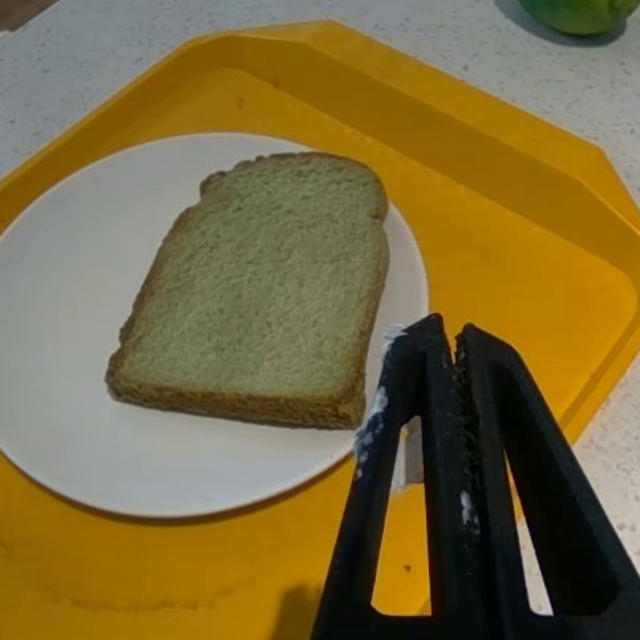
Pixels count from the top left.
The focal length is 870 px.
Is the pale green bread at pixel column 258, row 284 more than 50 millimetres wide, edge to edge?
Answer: yes
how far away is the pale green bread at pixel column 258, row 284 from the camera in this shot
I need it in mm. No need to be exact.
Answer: about 366 millimetres
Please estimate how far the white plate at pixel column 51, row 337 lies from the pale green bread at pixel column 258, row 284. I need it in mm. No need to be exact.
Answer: about 94 millimetres
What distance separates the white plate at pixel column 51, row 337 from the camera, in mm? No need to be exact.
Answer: about 375 millimetres
